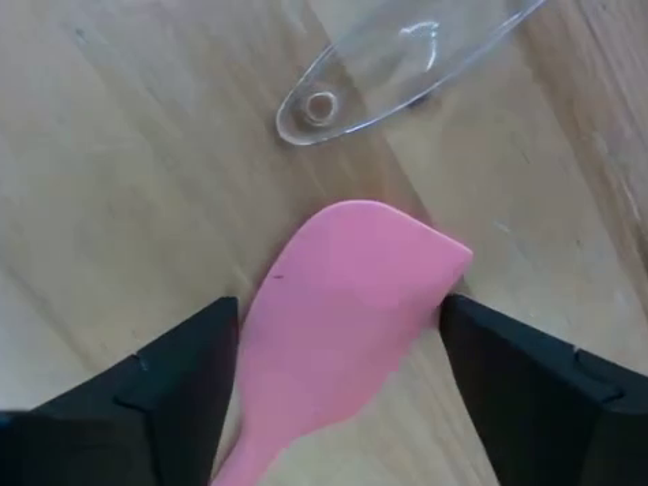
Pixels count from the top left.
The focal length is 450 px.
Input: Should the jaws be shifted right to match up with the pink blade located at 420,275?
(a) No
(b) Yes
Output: (b)
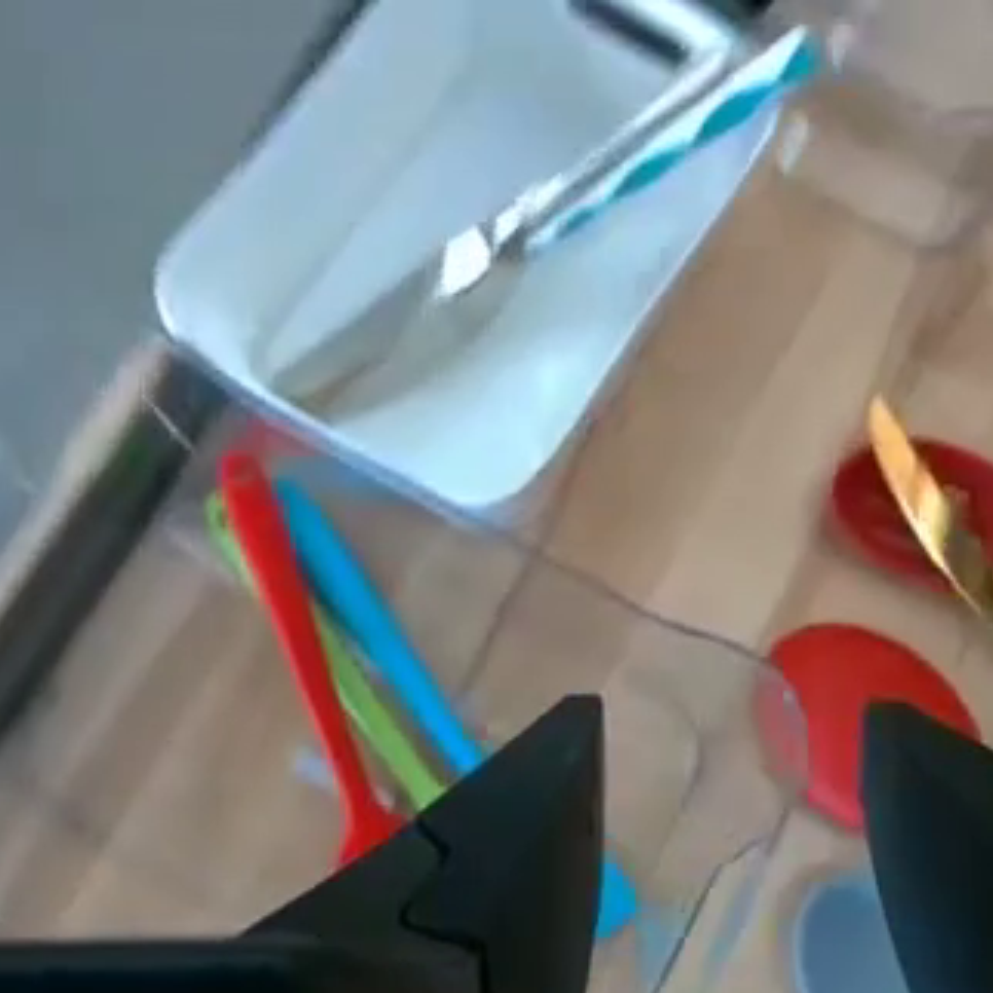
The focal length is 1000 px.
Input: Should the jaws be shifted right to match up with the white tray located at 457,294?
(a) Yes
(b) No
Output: (b)
